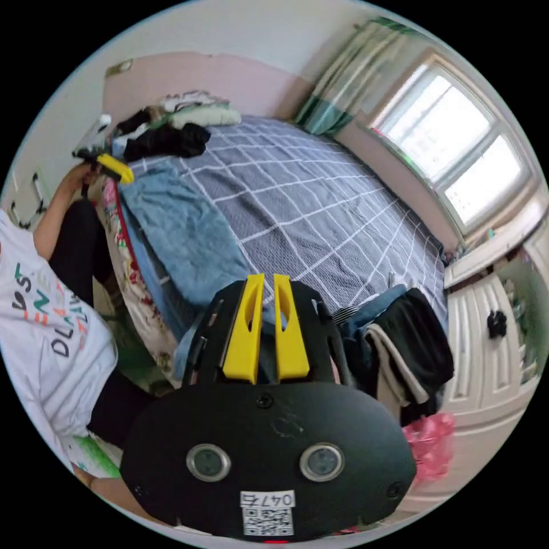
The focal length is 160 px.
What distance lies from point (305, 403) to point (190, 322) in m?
0.34

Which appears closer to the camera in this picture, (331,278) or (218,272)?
(218,272)

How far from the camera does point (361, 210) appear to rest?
858 mm

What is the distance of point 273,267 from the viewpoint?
465 mm

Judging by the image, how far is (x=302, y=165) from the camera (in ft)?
2.67

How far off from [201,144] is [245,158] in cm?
22.8

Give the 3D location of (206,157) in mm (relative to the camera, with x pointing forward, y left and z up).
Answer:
(562, 309, 538)

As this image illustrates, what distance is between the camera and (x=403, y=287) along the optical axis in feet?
1.34

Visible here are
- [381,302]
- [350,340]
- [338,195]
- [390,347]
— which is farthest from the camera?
[338,195]

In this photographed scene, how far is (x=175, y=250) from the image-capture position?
367mm

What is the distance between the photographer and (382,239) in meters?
0.81

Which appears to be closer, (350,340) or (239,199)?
(350,340)

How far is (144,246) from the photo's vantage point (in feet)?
1.12

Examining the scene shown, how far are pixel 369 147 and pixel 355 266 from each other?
156.8 centimetres

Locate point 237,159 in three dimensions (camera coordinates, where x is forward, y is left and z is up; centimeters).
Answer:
(62.4, 17.9, 55.4)

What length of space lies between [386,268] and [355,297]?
1.059ft

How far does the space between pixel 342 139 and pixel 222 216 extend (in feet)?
6.01

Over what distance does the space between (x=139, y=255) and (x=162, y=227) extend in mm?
97

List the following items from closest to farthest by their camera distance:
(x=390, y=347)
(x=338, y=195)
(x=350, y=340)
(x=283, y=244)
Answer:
(x=390, y=347) → (x=350, y=340) → (x=283, y=244) → (x=338, y=195)

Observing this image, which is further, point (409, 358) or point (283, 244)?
point (283, 244)

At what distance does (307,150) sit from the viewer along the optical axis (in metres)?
0.97

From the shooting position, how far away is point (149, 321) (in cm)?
31.1

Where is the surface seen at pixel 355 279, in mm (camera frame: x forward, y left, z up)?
(579, -311, -7)
